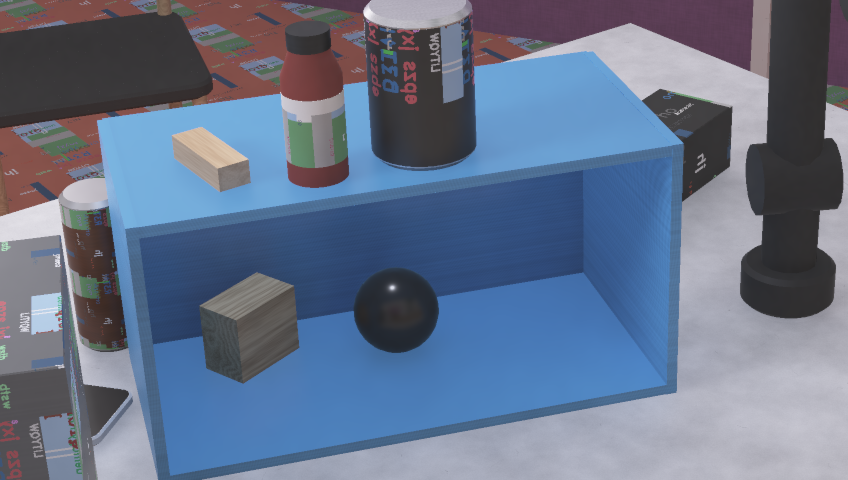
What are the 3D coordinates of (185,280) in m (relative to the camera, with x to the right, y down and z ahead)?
(-0.189, 0.032, 1.403)

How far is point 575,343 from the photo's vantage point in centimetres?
139.5

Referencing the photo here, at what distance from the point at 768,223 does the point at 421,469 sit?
14.29 inches

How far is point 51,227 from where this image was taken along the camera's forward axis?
1634 millimetres

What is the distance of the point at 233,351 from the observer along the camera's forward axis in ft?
4.44

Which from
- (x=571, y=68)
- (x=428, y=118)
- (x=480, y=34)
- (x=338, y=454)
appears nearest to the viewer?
(x=428, y=118)

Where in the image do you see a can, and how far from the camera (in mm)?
(93,265), 1388 mm

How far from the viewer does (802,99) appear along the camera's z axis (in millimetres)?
1360

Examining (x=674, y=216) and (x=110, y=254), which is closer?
(x=674, y=216)

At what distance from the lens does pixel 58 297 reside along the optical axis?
3.524ft

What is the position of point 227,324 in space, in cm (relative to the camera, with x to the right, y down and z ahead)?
(-14.9, 6.4, 134.5)

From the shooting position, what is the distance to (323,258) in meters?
1.43

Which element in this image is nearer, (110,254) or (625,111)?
(625,111)

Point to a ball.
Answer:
(396, 310)

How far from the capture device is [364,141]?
1273 millimetres

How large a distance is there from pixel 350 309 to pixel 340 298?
1.4 cm

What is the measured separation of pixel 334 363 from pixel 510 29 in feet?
10.87

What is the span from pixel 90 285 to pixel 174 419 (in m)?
0.14

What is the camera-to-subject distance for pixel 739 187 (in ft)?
5.40
